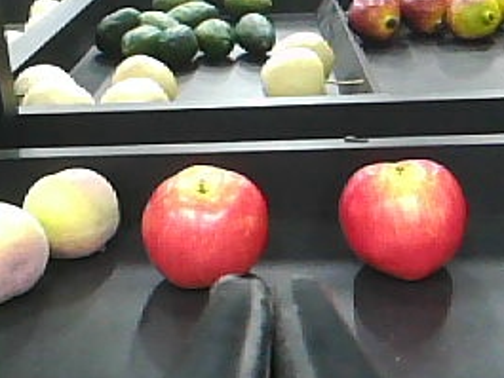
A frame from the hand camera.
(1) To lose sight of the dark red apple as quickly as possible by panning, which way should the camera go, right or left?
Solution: Left.
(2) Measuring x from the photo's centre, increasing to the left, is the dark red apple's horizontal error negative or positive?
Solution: Negative.
